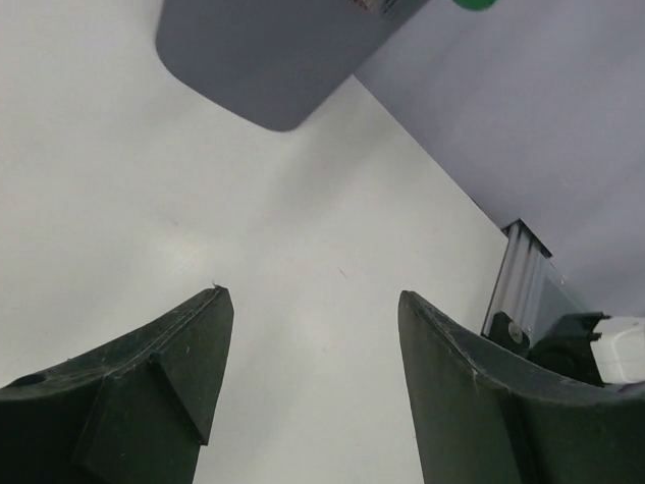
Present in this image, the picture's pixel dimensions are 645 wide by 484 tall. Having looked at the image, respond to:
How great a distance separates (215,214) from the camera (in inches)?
17.76

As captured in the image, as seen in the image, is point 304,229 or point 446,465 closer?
point 446,465

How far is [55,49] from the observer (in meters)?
0.427

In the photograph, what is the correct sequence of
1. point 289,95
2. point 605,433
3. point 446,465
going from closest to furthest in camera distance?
point 605,433 < point 446,465 < point 289,95

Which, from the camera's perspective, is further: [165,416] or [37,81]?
[37,81]

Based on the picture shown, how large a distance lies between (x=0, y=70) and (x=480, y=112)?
0.603 metres

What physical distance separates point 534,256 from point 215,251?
57.8 cm

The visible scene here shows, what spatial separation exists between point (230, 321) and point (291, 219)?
0.354m

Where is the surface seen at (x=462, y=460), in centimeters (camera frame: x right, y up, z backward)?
(2.4, -3.8, -7.6)

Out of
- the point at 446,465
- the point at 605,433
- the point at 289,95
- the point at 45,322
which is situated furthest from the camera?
the point at 289,95

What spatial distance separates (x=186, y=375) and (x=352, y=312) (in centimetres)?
39.9

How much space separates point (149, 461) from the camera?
84 mm

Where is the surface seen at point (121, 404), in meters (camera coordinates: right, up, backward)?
(-0.034, -0.027, -0.074)

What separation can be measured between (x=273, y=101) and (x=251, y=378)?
0.978ft

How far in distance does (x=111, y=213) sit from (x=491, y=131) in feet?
1.841

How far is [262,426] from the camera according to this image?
391mm

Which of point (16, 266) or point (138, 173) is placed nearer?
point (16, 266)

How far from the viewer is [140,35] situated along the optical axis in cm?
48.8

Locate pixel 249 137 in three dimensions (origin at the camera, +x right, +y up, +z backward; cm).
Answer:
(-8.5, 12.2, -51.6)

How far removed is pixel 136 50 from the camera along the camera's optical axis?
0.478 m

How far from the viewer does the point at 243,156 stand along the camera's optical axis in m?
0.500

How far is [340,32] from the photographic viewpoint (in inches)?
16.20

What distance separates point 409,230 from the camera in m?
0.607
